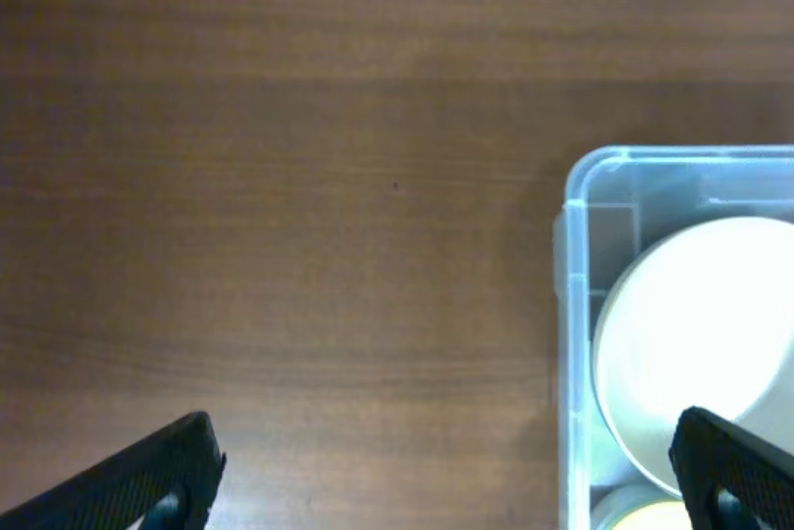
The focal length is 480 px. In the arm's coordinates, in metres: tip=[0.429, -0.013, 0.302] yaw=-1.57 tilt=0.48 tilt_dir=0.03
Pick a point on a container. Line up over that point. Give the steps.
Container: pixel (644, 190)
Where the gripper would land: (456, 314)
Error right in the picture ≈ 0.137 m
Error up in the picture ≈ 0.096 m
Picture right, in the arm's axes = (cos(yaw), sin(yaw)) = (cos(-1.57), sin(-1.57)) = (0.001, -1.000)
Picture up, in the arm's axes = (-sin(yaw), cos(yaw)) = (1.000, 0.001)
Move = error right × picture right + error up × picture up = 0.137 × (0.001, -1.000) + 0.096 × (1.000, 0.001) = (0.096, -0.137) m
Target = tip + move = (0.429, -0.013) + (0.096, -0.137) = (0.525, -0.150) m
Distance to move = √(0.096² + (-0.137)²) = 0.167 m
Already lined up (within 0.02 m)? 0.167 ≥ 0.02, so no
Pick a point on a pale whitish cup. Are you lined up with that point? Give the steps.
Pale whitish cup: pixel (741, 326)
Where the gripper would land: (456, 314)
Error right in the picture ≈ 0.226 m
Error up in the picture ≈ -0.005 m
Picture right, in the arm's axes = (cos(yaw), sin(yaw)) = (cos(-1.57), sin(-1.57)) = (0.001, -1.000)
Picture up, in the arm's axes = (-sin(yaw), cos(yaw)) = (1.000, 0.001)
Move = error right × picture right + error up × picture up = 0.226 × (0.001, -1.000) + (-0.005) × (1.000, 0.001) = (-0.005, -0.226) m
Target = tip + move = (0.429, -0.013) + (-0.005, -0.226) = (0.424, -0.239) m
Distance to move = √((-0.005)² + (-0.226)²) = 0.226 m
Lined up (within 0.02 m)? 0.226 ≥ 0.02, so no
